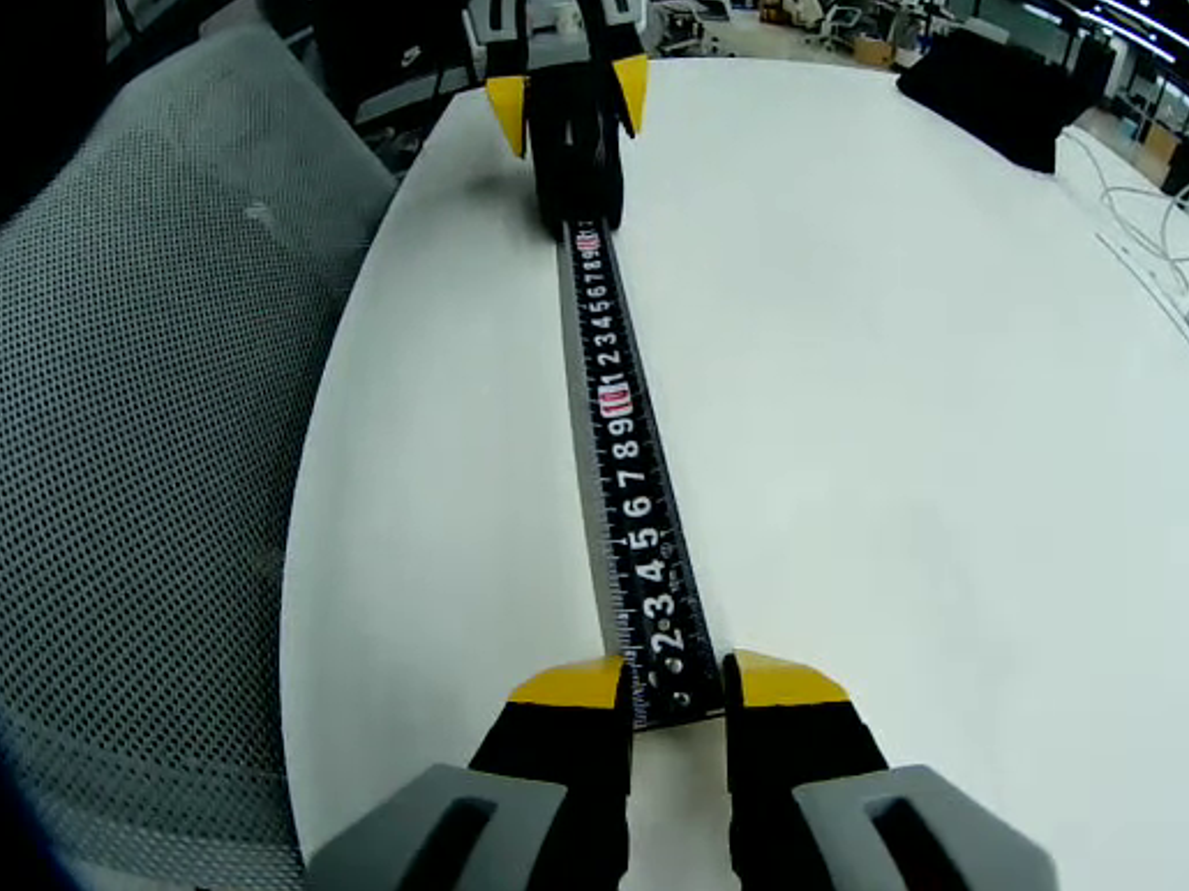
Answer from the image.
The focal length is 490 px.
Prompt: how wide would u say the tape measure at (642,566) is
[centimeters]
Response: 2.7

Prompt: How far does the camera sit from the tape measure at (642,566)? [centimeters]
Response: 13.0

